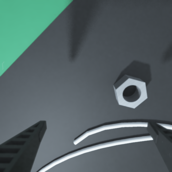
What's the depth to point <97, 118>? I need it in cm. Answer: Estimated at 18.7 cm.
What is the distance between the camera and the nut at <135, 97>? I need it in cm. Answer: It's about 16.7 cm away.
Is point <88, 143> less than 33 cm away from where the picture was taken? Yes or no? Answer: yes
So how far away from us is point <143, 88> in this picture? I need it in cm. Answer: 15.5 cm.
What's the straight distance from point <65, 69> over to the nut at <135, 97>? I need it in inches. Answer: About 3.4 in apart.
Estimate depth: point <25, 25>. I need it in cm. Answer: Close to 15.3 cm.
